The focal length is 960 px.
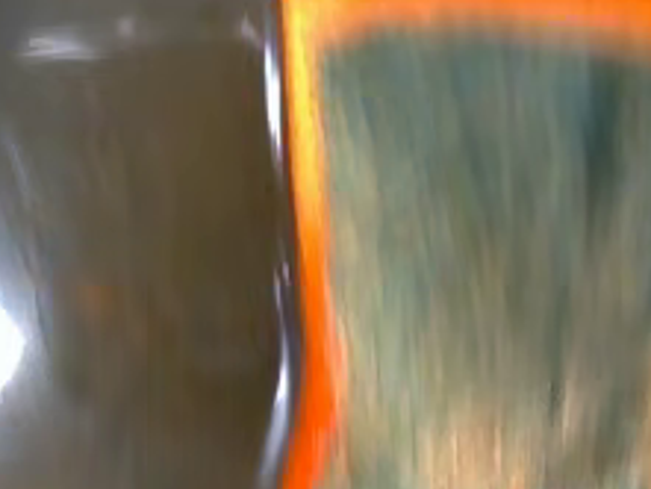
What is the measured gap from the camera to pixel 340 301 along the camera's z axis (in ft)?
0.326

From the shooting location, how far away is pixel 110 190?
0.376 feet

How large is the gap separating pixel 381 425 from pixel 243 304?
1.02 inches

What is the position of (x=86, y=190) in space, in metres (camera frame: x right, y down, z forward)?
(-0.027, -0.006, 0.115)

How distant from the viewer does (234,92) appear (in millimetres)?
110

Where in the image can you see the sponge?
(490,310)

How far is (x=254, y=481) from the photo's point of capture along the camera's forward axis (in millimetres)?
130

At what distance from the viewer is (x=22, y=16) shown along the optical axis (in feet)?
0.352

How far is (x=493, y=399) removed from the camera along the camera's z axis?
4.04 inches

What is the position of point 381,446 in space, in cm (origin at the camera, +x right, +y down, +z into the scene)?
(0.6, 2.2, 10.5)

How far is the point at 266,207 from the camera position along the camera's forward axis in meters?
0.115

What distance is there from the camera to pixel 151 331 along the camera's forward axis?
0.400 ft
